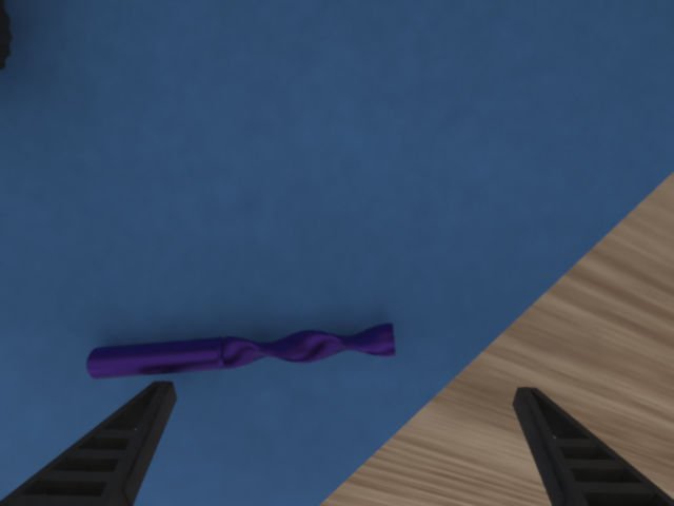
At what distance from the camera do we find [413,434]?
4.38 inches

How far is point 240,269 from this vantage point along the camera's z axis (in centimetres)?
8.1

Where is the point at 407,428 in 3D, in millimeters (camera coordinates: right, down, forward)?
(18, 44, 110)

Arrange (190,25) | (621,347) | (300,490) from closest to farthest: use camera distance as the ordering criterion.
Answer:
(190,25) < (621,347) < (300,490)

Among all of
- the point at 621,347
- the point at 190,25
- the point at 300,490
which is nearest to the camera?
the point at 190,25

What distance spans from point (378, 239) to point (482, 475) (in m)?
0.085

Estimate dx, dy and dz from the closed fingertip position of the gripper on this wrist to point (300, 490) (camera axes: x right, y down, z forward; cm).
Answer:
(-1.2, 3.8, 3.2)

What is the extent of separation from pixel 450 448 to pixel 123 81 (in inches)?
4.33

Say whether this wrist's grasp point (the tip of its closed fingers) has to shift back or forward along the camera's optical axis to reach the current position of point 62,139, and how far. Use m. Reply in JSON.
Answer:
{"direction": "back", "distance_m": 0.026}

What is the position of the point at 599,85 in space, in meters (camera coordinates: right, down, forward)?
(0.038, -0.024, 0.062)

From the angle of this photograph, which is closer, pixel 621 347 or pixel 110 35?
pixel 110 35

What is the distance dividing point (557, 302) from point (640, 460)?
67 mm

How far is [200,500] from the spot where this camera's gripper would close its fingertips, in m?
0.069

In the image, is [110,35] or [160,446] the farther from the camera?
[160,446]

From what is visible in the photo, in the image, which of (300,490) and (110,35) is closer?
(110,35)

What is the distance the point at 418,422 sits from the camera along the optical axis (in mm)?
108

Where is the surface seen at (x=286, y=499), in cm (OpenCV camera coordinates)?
(-1.5, 7.2, 12.7)

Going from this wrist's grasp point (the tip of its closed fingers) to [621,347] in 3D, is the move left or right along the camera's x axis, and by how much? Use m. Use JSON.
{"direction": "right", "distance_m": 0.060}

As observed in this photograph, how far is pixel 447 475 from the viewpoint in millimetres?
122

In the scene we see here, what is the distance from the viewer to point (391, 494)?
0.128m

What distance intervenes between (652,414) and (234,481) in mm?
109

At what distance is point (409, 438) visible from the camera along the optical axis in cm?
11.2

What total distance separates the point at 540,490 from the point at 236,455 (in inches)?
3.45

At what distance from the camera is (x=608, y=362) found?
0.314 feet

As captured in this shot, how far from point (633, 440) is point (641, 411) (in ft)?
0.039

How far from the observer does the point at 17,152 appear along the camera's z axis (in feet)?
0.224

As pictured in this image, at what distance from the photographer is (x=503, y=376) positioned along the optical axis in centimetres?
9.9
